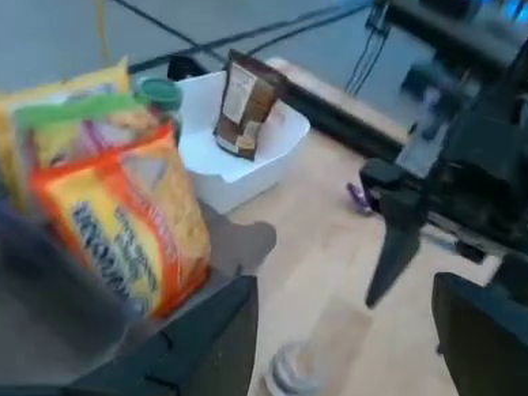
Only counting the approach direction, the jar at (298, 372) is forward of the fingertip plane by 154 mm.
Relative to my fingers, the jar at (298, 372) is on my left.
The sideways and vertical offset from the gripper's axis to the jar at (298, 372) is 13 mm to the left and 155 mm down.
